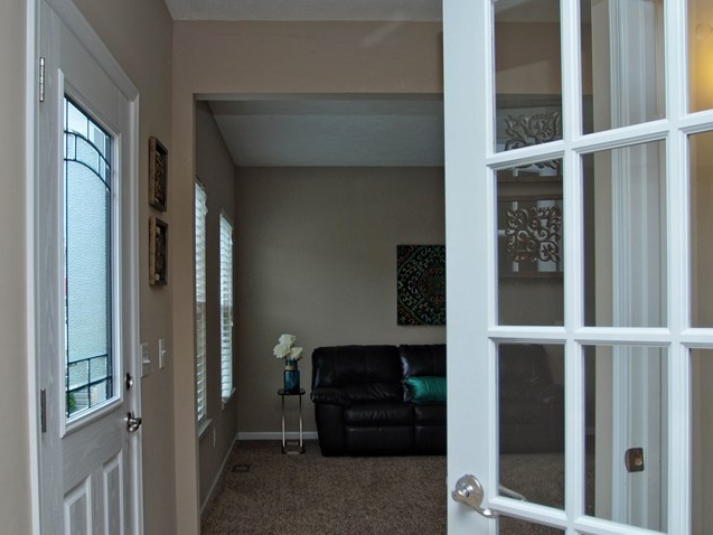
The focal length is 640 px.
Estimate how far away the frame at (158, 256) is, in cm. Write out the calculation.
Endpoints: (158, 218), (158, 287)
Physical size ≈ 30.0 cm
Size in pixels = 287 - 218 = 69 px
Distance = focal length × physical size / size in pixels = 640 × 30.0 / 69 = 278.3 cm
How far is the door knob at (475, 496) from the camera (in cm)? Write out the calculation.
Endpoints: (451, 491), (497, 515)
Physical size ≈ 10.8 cm
Size in pixels = √((497 - 451)² + (515 - 491)²) = 52 px
Distance = focal length × physical size / size in pixels = 640 × 10.8 / 52 = 132.9 cm
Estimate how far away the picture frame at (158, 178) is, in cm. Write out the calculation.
Endpoints: (157, 138), (157, 211)
Physical size ≈ 31.6 cm
Size in pixels = 211 - 138 = 73 px
Distance = focal length × physical size / size in pixels = 640 × 31.6 / 73 = 277.0 cm
